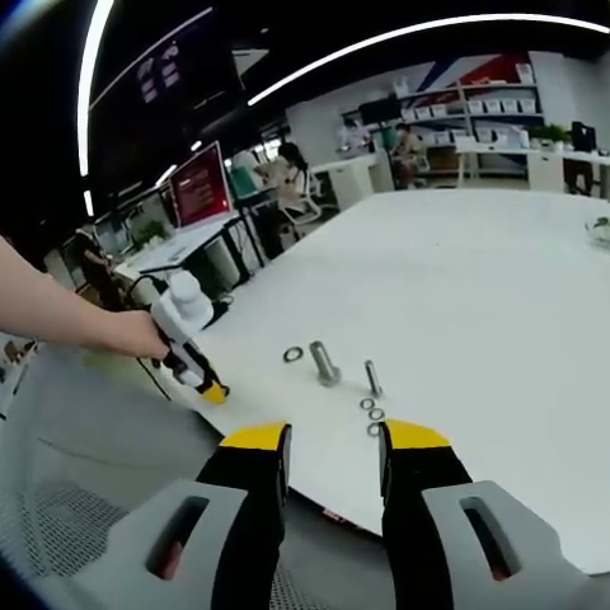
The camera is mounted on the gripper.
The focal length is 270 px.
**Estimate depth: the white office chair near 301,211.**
2652 mm

